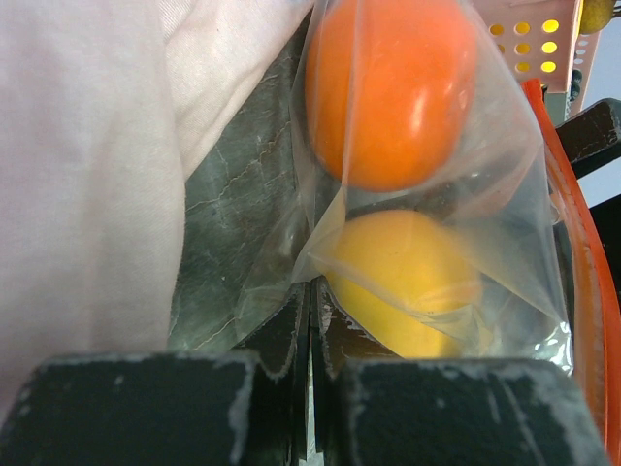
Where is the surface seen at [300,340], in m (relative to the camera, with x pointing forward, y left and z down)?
(0.086, 0.004, 0.025)

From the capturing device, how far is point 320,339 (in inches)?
3.37

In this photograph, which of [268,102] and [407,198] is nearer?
[268,102]

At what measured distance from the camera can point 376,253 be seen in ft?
0.50

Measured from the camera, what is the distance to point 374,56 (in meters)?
0.14

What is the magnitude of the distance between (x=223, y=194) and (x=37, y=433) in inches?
4.42

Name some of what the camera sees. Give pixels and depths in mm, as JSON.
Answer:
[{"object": "yellow fruit", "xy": [403, 282], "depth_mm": 149}, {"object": "orange fruit", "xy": [388, 87], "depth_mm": 143}]

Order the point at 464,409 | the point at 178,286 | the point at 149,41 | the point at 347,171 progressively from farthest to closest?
the point at 347,171 → the point at 178,286 → the point at 149,41 → the point at 464,409

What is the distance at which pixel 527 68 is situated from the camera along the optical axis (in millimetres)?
239

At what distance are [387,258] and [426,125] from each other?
55 millimetres

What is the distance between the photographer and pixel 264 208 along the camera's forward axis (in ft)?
0.51

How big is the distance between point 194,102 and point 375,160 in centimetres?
7.7

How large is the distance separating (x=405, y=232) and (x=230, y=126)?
0.08m

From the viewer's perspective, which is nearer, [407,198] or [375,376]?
[375,376]

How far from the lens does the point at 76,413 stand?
3.1 centimetres

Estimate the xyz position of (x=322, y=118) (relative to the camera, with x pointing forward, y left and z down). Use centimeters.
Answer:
(15.5, -0.3, -4.7)

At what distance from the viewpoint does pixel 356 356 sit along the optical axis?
0.243 ft

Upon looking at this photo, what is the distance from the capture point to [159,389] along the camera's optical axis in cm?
3.2
